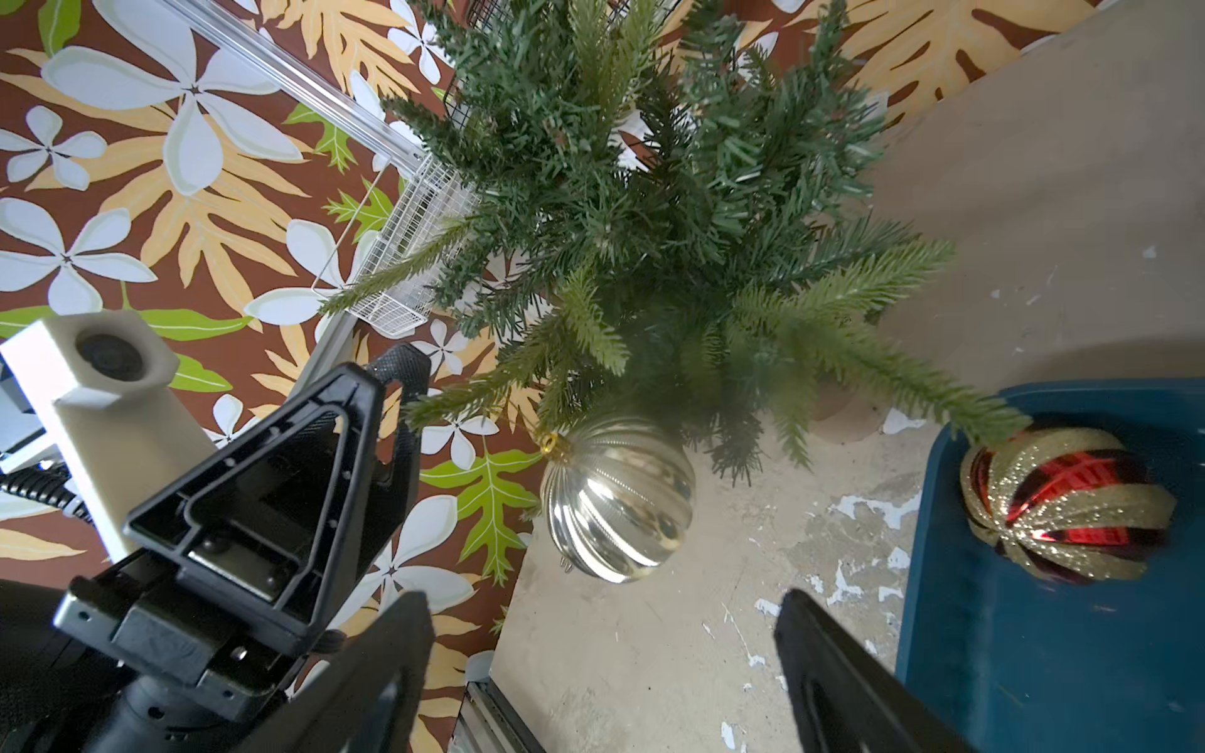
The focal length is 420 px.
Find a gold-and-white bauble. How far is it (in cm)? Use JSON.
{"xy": [617, 490], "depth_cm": 17.6}
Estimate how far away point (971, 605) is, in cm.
25.0
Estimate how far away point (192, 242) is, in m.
0.577
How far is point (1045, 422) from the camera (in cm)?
23.1
